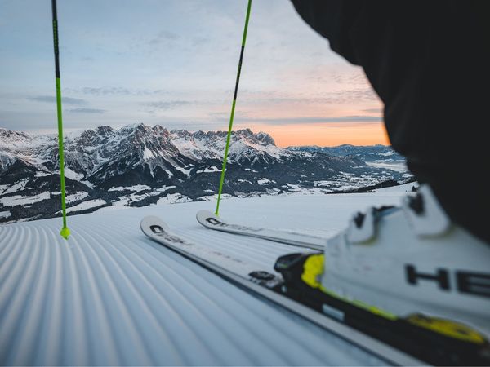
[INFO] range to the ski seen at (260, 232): 115.8 cm.
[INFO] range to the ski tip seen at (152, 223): 130.0 cm.
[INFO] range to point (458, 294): 43.2 cm.
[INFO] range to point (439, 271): 44.0 cm.
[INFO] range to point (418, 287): 45.4 cm.
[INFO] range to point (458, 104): 40.1 cm.
